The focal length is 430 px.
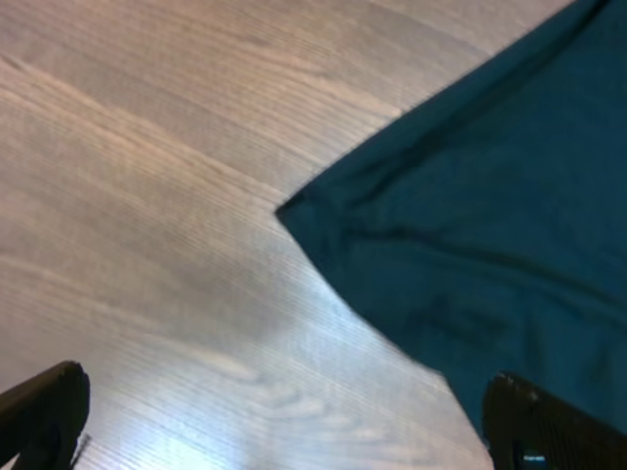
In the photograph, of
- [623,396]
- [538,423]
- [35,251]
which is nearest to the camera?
[538,423]

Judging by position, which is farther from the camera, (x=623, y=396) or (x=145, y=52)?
(x=623, y=396)

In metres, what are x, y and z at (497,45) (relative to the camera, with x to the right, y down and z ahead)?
(0.179, -0.186, 0.423)

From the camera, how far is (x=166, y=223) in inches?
15.32

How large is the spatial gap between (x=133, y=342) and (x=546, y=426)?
1.236ft

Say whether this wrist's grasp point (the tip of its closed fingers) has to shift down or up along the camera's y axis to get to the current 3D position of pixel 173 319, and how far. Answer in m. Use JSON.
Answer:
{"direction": "down", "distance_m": 0.044}

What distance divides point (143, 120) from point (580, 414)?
0.402m

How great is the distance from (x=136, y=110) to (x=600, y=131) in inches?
17.66

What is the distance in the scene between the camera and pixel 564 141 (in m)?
0.425

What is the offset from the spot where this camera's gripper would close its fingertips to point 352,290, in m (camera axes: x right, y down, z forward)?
(0.042, 0.018, 0.306)

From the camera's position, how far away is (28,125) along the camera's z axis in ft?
1.249

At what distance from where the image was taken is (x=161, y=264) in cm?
38.7

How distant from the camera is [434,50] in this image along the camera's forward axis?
0.417 m

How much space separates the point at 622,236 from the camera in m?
0.426

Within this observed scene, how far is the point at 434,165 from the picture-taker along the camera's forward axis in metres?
0.412

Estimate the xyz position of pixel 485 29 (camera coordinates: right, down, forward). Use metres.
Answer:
(0.167, -0.201, 0.423)

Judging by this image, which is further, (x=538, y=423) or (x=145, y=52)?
(x=145, y=52)

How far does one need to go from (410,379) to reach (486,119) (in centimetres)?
25.9

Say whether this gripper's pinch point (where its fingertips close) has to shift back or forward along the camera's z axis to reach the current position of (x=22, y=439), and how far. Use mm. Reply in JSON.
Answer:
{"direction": "back", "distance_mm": 25}

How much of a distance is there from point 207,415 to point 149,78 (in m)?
0.321

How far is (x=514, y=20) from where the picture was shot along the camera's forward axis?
425 millimetres

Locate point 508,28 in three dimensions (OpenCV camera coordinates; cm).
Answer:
(19.1, -20.3, 42.5)

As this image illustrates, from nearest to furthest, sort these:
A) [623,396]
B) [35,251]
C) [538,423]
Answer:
[538,423], [35,251], [623,396]

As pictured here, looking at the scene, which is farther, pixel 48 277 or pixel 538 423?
pixel 48 277

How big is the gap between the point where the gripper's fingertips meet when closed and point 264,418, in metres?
0.329

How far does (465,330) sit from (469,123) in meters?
0.199

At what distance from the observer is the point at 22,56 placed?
38.2cm
